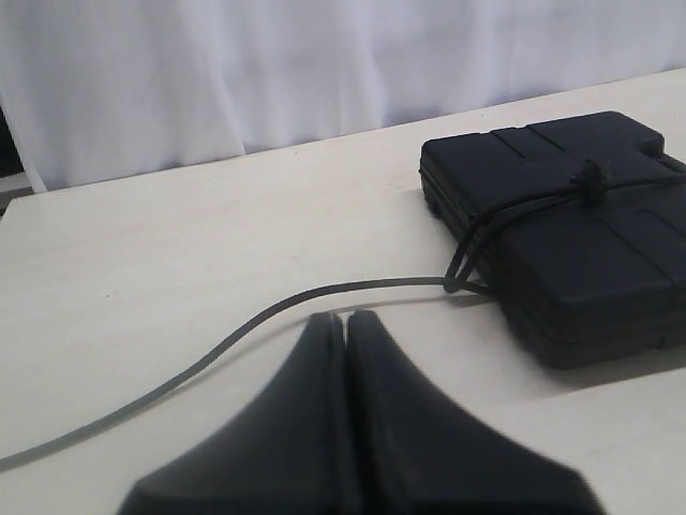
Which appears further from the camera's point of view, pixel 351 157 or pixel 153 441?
pixel 351 157

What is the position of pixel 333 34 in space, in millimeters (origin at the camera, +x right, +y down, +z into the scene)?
(-8, -227, 606)

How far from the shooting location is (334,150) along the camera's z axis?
652 mm

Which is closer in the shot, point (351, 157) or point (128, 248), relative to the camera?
point (128, 248)

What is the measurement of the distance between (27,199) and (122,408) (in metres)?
0.383

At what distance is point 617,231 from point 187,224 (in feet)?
1.259

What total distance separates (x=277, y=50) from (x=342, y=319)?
1.782ft

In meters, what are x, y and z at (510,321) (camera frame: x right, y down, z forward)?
(0.120, 0.062, 0.374)

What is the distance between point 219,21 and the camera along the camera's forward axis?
567 mm

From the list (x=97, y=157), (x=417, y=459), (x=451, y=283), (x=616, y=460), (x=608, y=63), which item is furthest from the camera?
(x=608, y=63)

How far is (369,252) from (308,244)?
0.194ft

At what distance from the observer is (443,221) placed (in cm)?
49.2

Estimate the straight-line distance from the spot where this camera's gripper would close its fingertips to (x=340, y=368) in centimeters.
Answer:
2.4

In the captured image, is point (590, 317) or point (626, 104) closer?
point (590, 317)

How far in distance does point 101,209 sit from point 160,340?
24.6cm

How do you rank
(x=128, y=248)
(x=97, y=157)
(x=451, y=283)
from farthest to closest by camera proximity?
1. (x=97, y=157)
2. (x=128, y=248)
3. (x=451, y=283)

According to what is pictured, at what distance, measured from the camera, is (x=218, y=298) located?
42.8cm

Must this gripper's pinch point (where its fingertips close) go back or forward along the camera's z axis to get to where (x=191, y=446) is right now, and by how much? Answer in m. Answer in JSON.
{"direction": "forward", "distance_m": 0.193}

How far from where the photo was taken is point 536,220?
1.213 feet

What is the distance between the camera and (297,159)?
0.641 m

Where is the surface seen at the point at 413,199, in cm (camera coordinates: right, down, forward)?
(7.3, -3.5, 53.4)

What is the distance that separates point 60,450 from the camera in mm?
319

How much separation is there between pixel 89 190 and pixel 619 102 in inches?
26.29

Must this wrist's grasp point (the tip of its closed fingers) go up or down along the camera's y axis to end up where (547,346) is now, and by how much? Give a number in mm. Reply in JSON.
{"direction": "down", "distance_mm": 36}

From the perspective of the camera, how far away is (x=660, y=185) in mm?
392

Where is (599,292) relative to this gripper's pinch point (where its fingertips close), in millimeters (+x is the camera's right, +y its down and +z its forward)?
(146, 2, 184)

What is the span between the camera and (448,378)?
337mm
